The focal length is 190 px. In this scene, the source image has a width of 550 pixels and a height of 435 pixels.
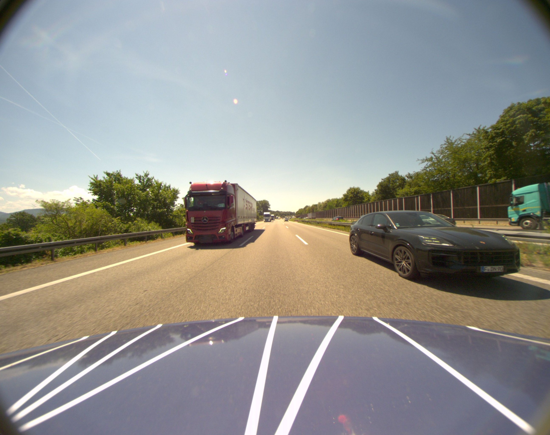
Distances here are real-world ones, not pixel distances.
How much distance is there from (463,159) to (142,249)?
40612mm

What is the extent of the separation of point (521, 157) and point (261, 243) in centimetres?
3110

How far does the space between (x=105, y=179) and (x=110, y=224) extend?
26.9 feet

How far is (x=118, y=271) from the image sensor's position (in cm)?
659

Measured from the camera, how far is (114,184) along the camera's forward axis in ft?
68.9

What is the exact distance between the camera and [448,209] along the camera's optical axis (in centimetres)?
3184

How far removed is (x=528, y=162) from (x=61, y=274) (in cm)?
3994

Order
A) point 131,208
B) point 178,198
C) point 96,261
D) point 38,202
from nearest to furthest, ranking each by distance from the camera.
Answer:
point 96,261 → point 38,202 → point 131,208 → point 178,198

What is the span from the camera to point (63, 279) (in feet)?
19.2

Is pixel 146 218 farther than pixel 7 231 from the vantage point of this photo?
Yes

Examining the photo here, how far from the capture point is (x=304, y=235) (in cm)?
1690

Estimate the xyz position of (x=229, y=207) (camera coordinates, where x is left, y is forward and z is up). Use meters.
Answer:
(2.74, 11.38, 0.70)

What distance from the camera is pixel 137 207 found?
857 inches

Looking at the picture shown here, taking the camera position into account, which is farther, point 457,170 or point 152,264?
point 457,170

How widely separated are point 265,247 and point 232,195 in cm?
421

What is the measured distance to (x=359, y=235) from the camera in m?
7.14

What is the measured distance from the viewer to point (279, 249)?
10.1 meters

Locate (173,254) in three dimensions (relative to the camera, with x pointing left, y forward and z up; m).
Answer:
(5.10, 9.60, -1.71)

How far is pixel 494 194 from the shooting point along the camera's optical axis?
25053mm

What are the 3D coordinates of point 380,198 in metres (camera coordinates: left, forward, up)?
(-27.70, 51.17, 5.67)

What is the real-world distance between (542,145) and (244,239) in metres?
30.7

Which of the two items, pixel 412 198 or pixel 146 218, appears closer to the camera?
pixel 146 218

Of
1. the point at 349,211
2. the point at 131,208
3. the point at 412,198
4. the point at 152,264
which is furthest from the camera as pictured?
the point at 349,211
